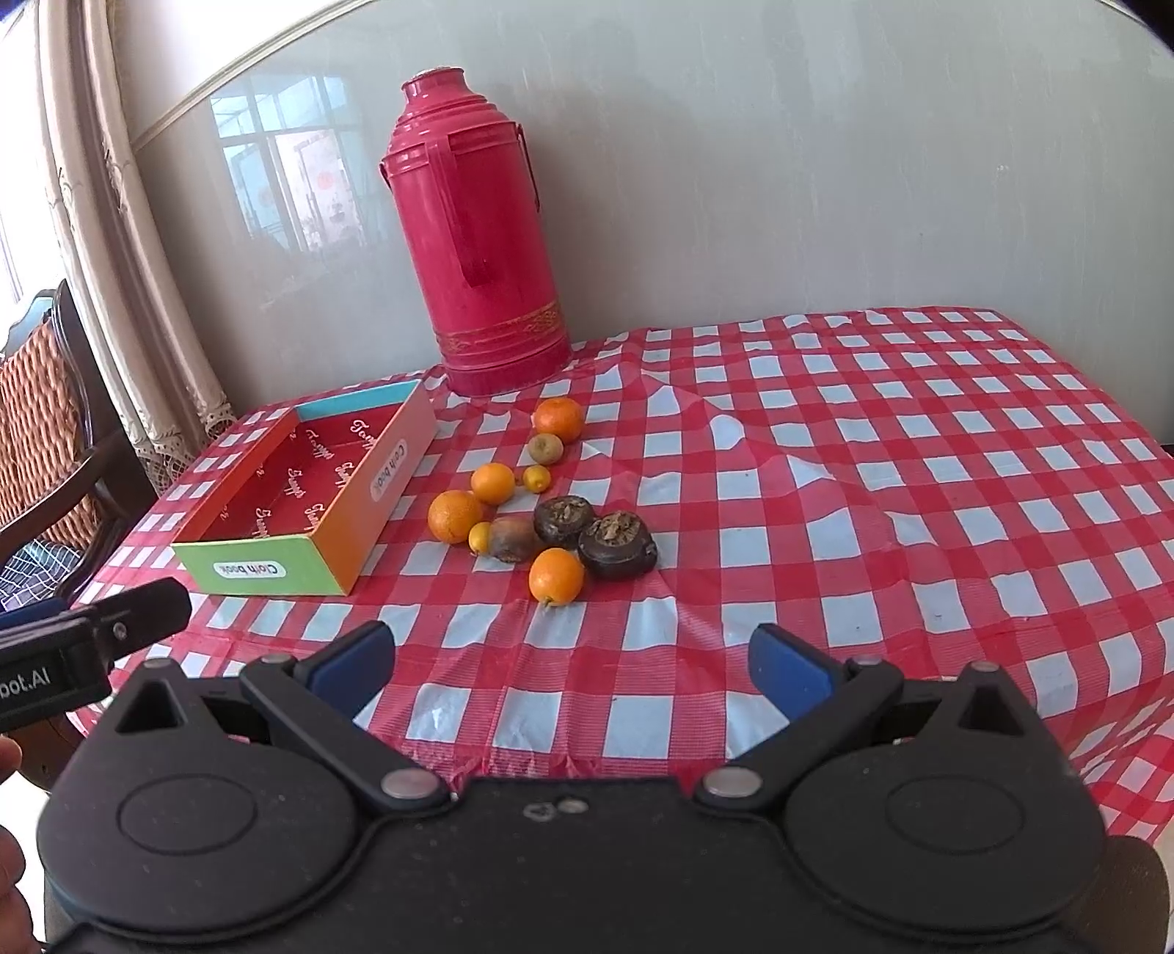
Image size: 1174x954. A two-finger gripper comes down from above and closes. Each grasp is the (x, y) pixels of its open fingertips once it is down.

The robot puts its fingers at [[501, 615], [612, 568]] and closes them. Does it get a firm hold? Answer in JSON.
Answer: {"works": false, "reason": "blocked"}

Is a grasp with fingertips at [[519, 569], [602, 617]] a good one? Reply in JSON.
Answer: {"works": true}

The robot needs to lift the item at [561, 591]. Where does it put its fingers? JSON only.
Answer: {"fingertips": [[512, 578], [613, 601]]}

